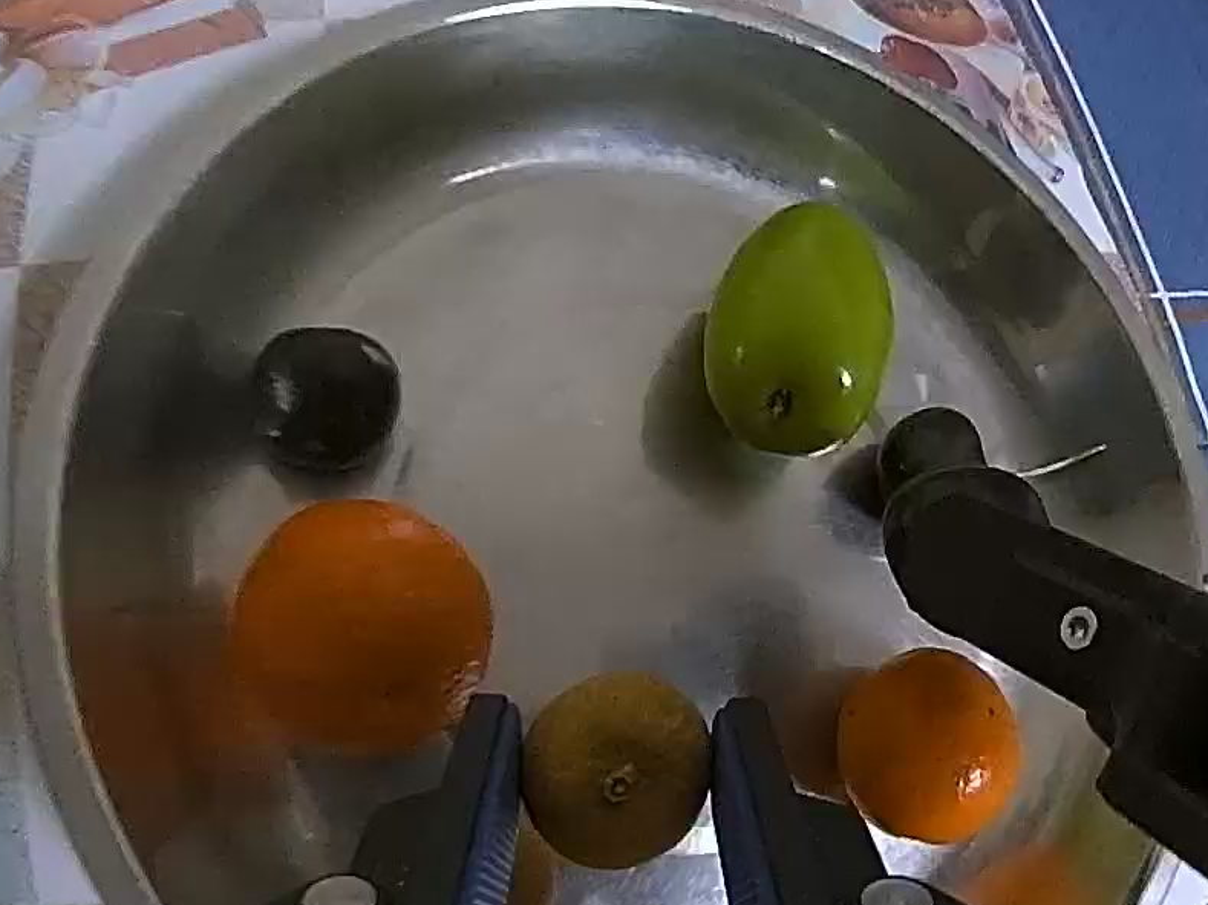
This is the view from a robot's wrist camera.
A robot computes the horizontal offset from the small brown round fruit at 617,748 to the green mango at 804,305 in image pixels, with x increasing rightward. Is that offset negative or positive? positive
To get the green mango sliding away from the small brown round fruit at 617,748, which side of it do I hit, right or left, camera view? left
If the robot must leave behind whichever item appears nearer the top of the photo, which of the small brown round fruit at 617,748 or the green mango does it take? the small brown round fruit
